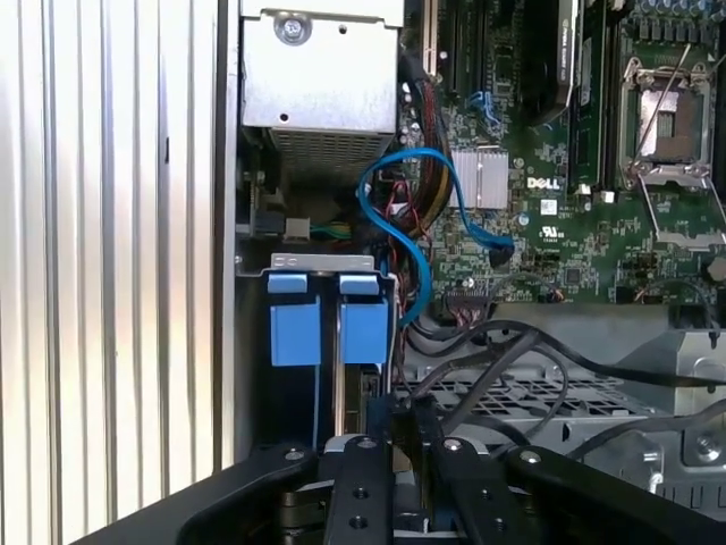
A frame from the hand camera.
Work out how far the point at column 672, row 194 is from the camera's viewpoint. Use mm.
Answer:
357mm
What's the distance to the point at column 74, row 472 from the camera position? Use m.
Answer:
0.330m
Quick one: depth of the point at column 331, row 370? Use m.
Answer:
0.211m
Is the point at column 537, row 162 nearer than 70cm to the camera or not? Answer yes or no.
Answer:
Yes
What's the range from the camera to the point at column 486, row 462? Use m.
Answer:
0.100m
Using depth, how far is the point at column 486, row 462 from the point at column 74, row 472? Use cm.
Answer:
35.0cm
